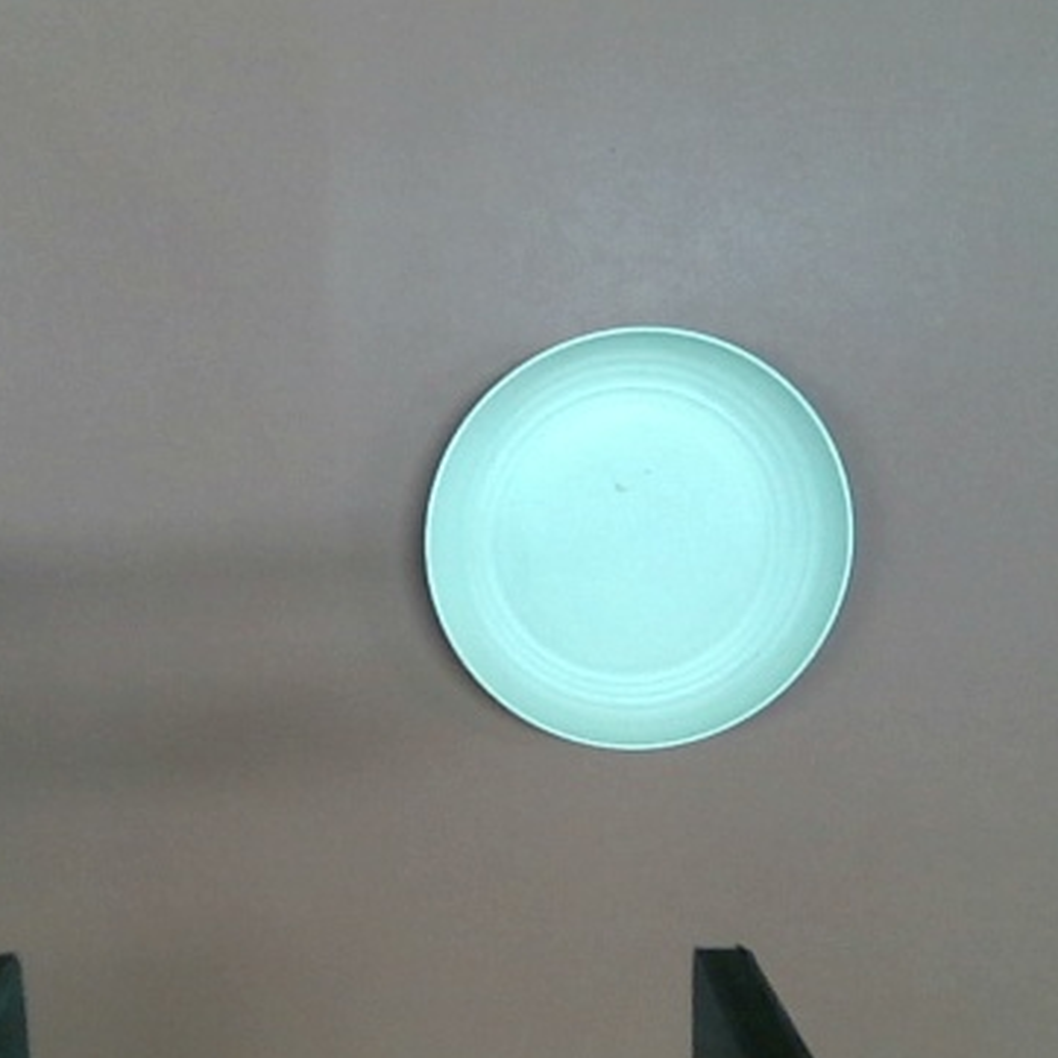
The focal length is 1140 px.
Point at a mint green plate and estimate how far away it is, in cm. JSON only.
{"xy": [640, 540], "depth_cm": 60.8}
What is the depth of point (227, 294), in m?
0.601
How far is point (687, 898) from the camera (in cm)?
64.4
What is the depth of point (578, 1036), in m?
0.660
